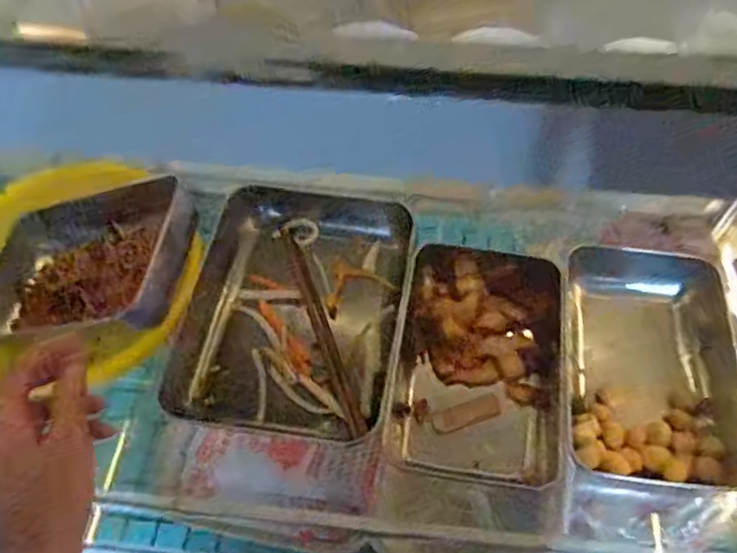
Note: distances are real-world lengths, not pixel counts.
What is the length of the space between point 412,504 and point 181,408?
29.6 cm

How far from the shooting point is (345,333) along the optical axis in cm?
59.5

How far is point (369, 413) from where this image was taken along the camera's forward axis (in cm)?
54.0

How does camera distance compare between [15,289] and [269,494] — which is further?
[269,494]

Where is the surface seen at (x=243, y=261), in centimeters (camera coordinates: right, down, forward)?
(-12.6, -1.5, 62.7)

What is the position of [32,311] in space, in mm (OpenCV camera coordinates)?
(-319, 33, 598)

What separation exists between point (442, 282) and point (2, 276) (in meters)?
0.41

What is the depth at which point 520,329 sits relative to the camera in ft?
1.95

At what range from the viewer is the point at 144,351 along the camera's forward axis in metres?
0.56

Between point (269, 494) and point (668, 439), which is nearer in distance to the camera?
point (668, 439)

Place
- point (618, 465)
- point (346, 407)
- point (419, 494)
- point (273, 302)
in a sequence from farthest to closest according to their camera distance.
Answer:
point (419, 494), point (273, 302), point (346, 407), point (618, 465)

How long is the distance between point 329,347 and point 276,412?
79mm

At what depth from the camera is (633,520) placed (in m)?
0.70

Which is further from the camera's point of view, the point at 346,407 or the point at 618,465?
the point at 346,407

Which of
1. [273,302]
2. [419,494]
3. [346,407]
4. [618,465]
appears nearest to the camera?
[618,465]

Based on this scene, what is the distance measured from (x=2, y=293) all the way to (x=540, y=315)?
19.90 inches

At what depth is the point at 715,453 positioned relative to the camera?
48.8 centimetres

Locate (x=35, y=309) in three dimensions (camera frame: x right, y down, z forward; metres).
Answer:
(-0.318, 0.031, 0.600)

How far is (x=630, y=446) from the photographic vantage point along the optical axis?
0.52 m

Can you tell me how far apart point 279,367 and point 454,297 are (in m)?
0.18

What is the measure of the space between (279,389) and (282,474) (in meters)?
0.26

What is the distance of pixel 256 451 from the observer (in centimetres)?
78.5

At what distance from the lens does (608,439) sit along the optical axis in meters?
0.51
